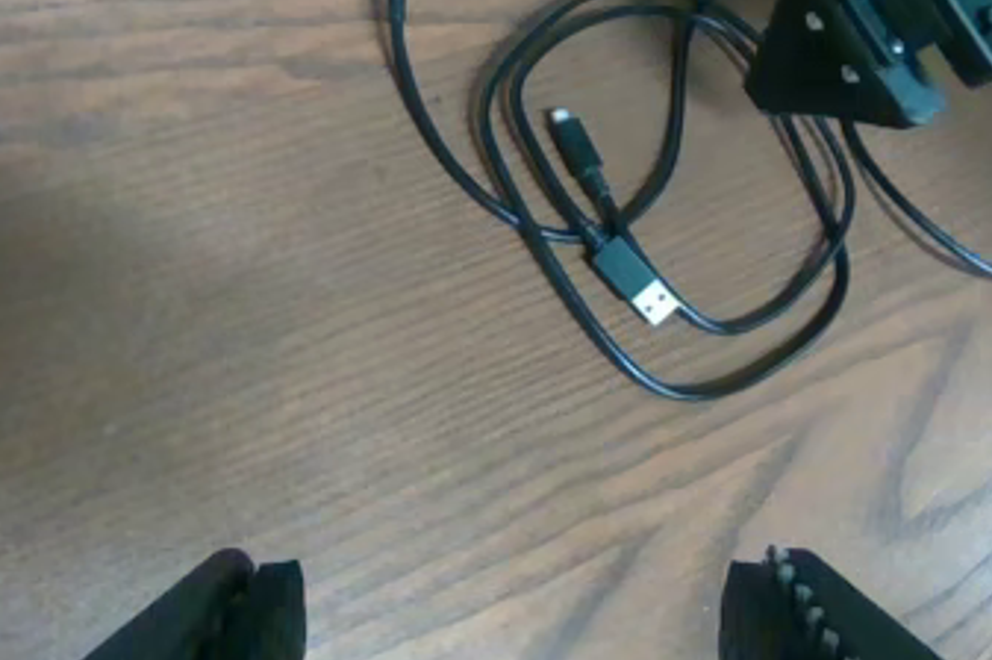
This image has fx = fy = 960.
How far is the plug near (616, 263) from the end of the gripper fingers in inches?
~10 inches
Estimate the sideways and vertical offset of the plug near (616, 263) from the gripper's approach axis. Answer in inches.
1 inch right and 3 inches down
